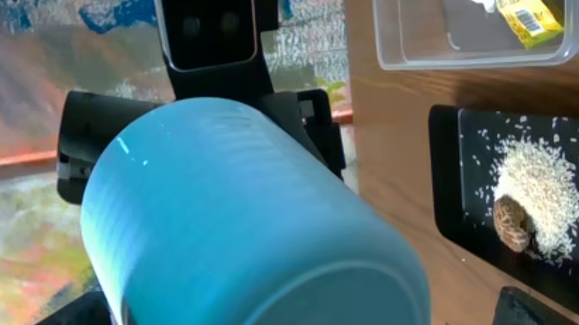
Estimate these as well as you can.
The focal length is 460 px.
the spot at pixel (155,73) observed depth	90.4 cm.
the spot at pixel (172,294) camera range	8.4 cm.
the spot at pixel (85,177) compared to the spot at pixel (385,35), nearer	The spot at pixel (85,177).
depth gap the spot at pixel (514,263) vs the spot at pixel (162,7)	33.1 cm.
